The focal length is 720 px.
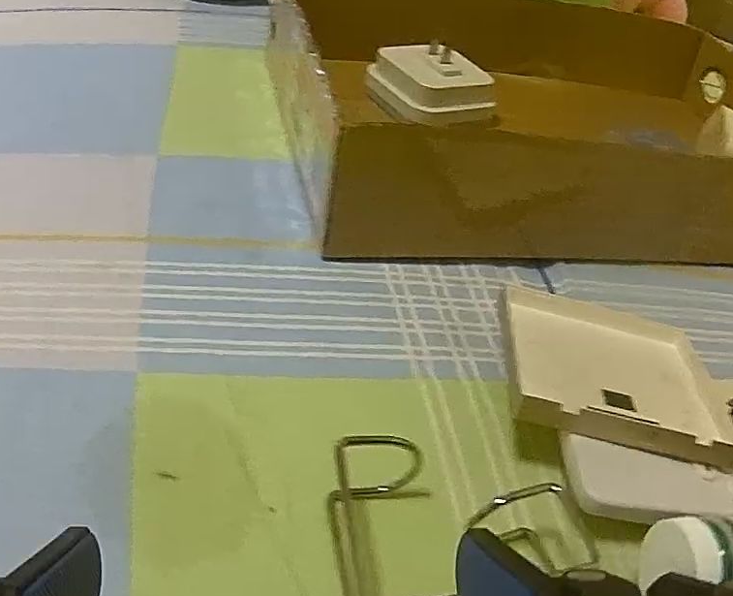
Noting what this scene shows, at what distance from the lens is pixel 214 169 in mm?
341

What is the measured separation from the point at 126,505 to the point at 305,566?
0.183 ft

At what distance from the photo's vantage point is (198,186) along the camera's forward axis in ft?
1.074

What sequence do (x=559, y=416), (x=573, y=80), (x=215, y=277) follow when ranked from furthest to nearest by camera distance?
1. (x=573, y=80)
2. (x=215, y=277)
3. (x=559, y=416)

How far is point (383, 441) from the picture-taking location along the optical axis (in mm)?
235

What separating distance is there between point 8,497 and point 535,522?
165mm

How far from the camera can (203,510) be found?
203 mm

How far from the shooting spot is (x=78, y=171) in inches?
12.70

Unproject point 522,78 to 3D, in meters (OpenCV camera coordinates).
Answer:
(0.112, -0.155, 0.488)

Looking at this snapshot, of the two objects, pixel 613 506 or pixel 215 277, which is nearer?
pixel 613 506

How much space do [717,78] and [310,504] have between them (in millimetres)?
461

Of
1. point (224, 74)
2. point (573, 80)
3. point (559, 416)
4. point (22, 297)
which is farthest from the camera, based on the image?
point (573, 80)

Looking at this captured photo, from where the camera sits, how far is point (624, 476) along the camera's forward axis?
21.5 centimetres

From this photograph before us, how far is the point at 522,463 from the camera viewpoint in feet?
0.787

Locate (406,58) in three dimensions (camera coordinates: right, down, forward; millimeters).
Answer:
(25, -140, 408)

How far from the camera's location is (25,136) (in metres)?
0.339

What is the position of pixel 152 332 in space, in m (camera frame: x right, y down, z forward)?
(-0.077, 0.012, 0.253)

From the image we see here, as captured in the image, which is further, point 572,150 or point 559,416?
point 572,150

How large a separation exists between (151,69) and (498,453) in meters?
0.315

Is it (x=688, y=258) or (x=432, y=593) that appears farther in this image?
(x=688, y=258)

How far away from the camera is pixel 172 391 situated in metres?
0.235

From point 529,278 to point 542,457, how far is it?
0.101 m

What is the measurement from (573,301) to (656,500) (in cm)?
10.6
